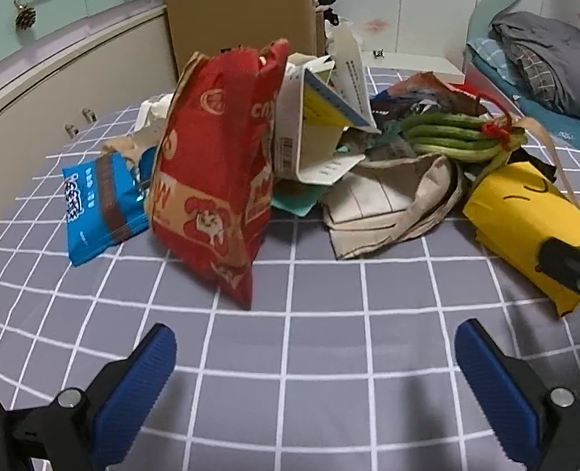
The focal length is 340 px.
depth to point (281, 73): 11.8 centimeters
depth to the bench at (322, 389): 13.7 centimeters
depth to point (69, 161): 30.0 centimeters
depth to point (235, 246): 14.3 centimeters
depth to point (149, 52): 84.6 centimeters
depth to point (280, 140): 16.4 centimeters
